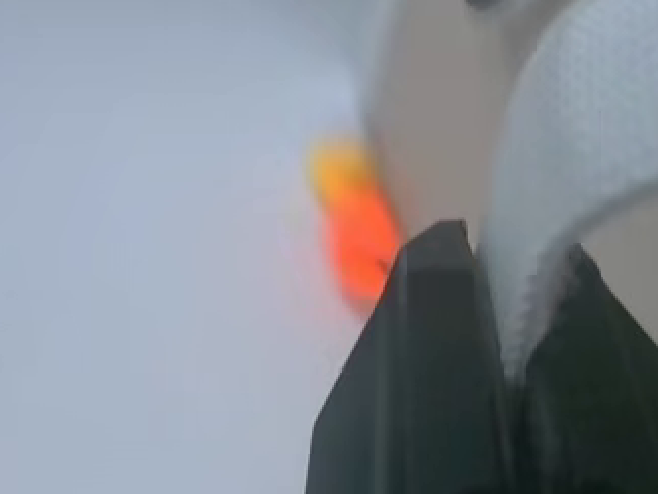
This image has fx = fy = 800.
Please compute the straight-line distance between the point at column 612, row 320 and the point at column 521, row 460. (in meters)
0.014 m.

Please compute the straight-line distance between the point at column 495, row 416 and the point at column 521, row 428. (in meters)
0.005 m.

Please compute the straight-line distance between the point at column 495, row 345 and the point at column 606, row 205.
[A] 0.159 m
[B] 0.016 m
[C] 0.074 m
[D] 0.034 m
[B] 0.016 m

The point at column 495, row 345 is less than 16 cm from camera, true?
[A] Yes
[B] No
[A] Yes

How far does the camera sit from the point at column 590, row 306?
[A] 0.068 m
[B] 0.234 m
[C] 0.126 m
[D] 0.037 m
[A] 0.068 m

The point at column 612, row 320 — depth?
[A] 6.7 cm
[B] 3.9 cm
[A] 6.7 cm

